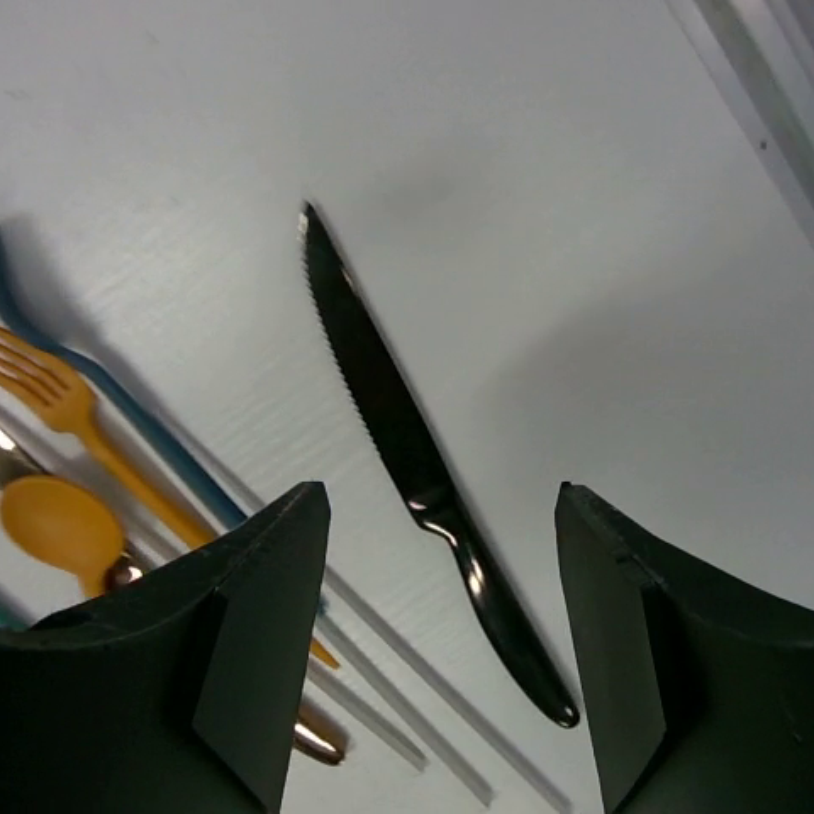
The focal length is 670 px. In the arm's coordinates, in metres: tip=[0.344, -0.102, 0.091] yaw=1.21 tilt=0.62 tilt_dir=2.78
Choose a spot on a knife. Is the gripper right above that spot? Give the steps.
Knife: at (394, 419)
Spot straight below the gripper: (442, 406)
Gap right in the image ~ -0.018 m
Gap up in the image ~ -0.004 m
Image right, in the arm's axes = (cos(yaw), sin(yaw)) = (cos(1.21), sin(1.21)) = (0.353, 0.936)
Image up, in the arm's axes = (-sin(yaw), cos(yaw)) = (-0.936, 0.353)
Move = gap right * image right + gap up * image up = -0.018 * (0.353, 0.936) + (-0.004) * (-0.936, 0.353) = (-0.003, -0.018) m
Target = tip + move = (0.344, -0.102) + (-0.003, -0.018) = (0.341, -0.120) m
Length of the move = sqrt((-0.003)**2 + (-0.018)**2) = 0.018 m
Lined up (within 0.02 m)? 0.018 < 0.02, so yes
